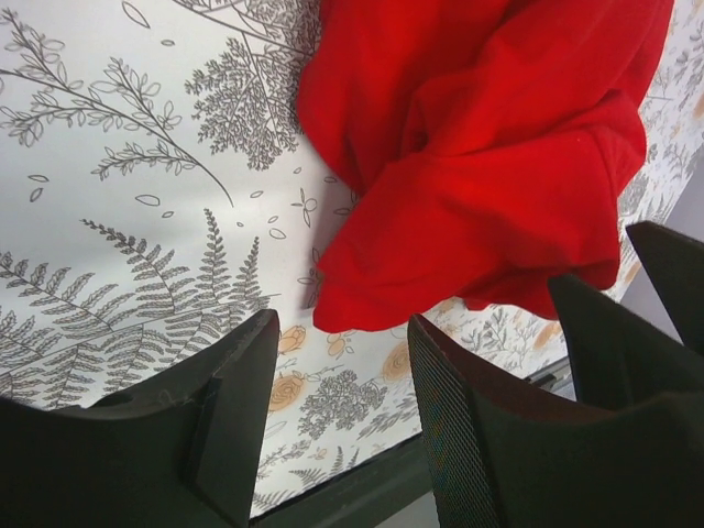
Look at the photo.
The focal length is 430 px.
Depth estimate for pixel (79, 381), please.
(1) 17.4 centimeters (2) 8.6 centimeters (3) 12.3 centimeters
1
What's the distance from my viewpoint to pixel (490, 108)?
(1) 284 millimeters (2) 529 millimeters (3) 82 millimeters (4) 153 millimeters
4
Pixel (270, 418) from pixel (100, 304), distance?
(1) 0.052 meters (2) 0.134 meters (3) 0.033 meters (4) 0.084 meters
2
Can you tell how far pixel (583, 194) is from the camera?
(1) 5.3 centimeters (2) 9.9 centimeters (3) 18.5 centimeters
3
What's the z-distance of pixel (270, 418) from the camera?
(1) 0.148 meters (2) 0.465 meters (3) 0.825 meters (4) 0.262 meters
4
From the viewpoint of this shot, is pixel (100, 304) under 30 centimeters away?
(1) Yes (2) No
1
